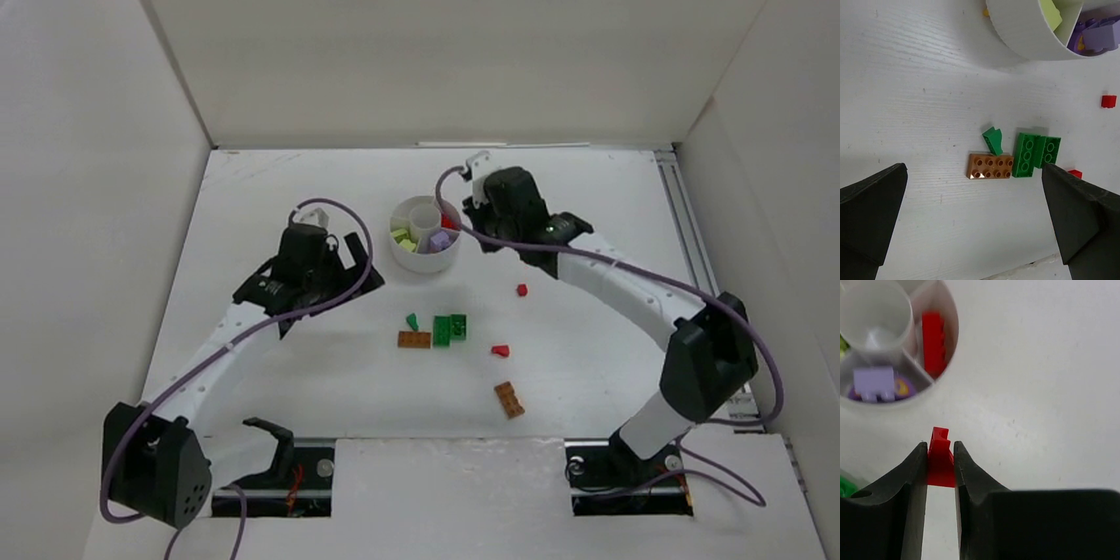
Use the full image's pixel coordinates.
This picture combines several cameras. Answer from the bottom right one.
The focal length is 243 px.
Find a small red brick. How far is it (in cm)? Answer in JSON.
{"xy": [939, 437], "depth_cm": 14.7}
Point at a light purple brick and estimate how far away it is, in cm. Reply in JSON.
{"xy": [874, 381], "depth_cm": 19.5}
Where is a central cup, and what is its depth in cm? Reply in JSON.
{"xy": [874, 309], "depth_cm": 23.3}
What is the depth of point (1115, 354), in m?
0.341
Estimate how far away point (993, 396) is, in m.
0.321
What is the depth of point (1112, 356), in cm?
34.0
